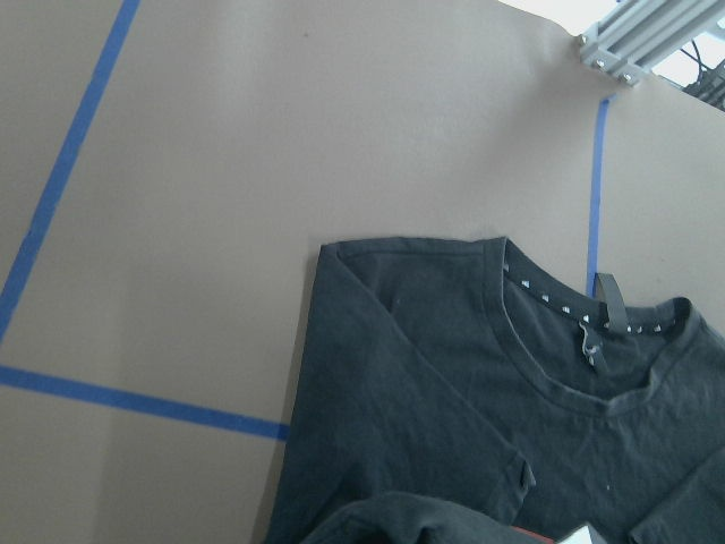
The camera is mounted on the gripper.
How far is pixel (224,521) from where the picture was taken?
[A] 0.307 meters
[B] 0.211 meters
A

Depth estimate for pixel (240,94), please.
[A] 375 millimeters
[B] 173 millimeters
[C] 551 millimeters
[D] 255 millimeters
A

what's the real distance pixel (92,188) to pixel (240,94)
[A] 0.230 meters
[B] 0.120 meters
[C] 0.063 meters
B

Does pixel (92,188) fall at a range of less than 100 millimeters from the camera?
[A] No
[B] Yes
A

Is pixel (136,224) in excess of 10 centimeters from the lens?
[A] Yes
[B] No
A

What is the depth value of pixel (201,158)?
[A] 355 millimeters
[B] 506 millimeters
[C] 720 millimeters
A

